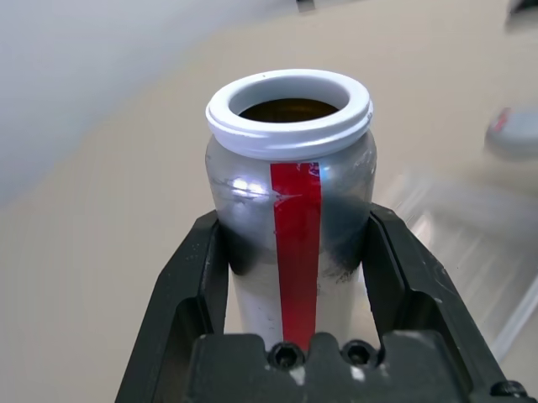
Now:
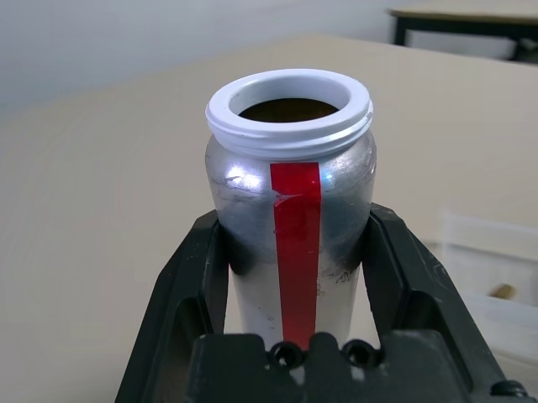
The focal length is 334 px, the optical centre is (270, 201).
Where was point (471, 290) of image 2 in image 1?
hidden
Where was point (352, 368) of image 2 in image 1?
on the gripper
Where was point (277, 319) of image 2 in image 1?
moved
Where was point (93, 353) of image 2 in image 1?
out of view
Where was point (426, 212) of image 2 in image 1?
hidden
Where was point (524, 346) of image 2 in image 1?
[457, 269]
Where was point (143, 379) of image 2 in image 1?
on the gripper
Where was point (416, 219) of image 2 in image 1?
hidden
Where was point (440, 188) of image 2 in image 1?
hidden
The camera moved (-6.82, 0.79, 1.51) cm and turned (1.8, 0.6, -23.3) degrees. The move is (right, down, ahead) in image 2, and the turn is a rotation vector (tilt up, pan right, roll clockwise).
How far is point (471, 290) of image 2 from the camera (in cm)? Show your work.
Same point in image 1: hidden, so can't triangulate
Depth ≈ 25.2 cm
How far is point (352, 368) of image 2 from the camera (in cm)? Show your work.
Same point in image 1: it moves with the camera, so can't triangulate
Depth ≈ 5.7 cm
